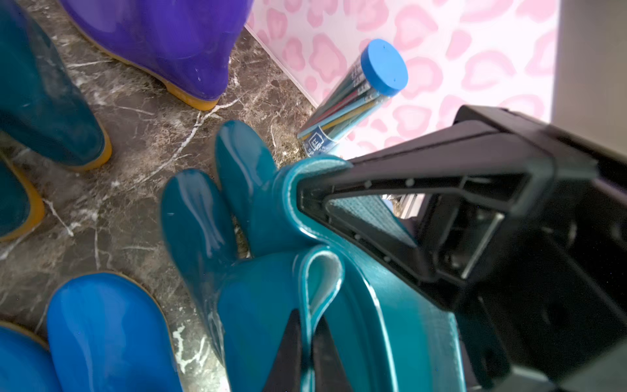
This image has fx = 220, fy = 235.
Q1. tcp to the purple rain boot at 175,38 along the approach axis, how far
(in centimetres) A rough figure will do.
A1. 24

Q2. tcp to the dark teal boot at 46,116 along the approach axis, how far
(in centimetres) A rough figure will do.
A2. 13

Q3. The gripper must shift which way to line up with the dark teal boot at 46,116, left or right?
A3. left

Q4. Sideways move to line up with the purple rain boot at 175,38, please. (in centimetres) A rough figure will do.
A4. 15 left

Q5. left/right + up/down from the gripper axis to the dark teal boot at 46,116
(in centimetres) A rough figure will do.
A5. 22 left and 6 up

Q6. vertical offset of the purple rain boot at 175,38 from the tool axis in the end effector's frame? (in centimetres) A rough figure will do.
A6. 13 up

